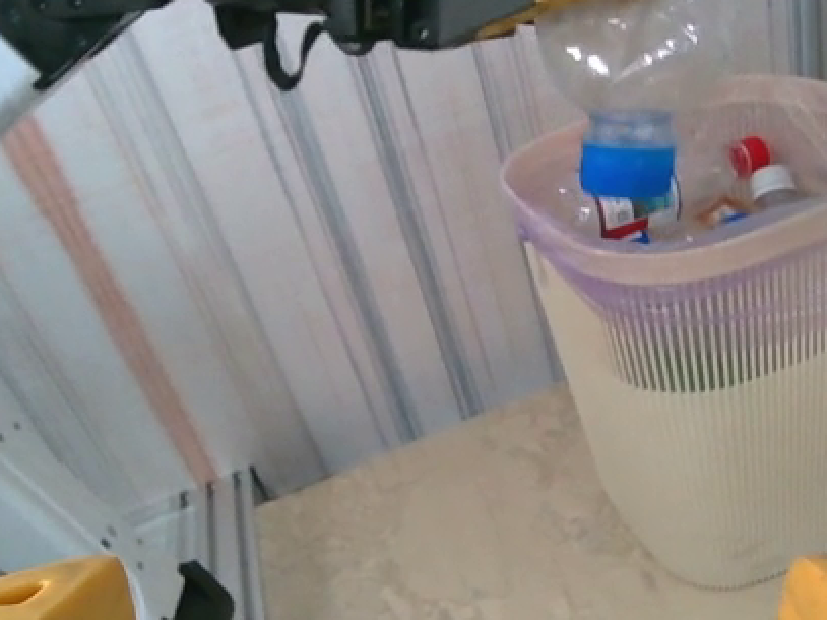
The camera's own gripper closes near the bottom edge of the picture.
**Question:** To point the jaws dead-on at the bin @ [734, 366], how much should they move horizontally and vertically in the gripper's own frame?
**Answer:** right: 0.164 m, down: 0.171 m

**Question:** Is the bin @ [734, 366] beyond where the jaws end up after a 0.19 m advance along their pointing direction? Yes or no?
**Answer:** yes

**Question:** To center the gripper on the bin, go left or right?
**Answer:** right

